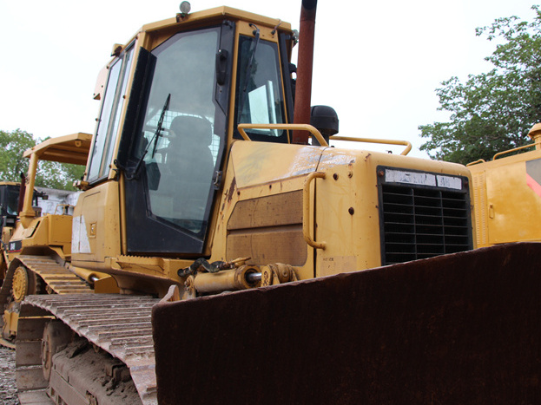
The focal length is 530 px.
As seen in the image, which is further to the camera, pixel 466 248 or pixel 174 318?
pixel 466 248

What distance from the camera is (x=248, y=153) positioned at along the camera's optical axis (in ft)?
10.6

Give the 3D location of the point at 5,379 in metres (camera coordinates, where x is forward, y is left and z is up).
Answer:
(5.48, 2.69, -1.80)

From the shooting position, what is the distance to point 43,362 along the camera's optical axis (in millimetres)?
3938

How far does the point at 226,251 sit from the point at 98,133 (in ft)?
6.45

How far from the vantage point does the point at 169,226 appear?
11.9 ft

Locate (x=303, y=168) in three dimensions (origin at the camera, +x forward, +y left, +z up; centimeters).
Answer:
(279, -17, 18)

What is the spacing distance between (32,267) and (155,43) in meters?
2.68

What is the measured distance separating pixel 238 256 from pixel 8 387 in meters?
3.36

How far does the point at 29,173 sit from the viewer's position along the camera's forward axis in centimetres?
700

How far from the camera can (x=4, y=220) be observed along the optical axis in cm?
1055

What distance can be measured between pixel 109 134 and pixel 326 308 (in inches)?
121

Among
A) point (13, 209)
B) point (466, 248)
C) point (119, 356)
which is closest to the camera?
point (119, 356)

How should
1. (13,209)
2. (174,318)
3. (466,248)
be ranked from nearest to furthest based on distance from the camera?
1. (174,318)
2. (466,248)
3. (13,209)

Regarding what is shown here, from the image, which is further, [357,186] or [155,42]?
[155,42]

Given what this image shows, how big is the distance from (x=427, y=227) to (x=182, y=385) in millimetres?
1568

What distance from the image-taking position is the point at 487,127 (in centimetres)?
1571

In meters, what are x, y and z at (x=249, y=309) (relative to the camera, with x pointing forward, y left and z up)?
(1.57, 0.06, -0.31)

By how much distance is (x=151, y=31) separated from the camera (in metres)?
3.88

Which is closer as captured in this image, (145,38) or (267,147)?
(267,147)

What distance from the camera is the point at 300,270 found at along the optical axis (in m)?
2.71

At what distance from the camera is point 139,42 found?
390cm

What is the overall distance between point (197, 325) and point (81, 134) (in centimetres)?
527
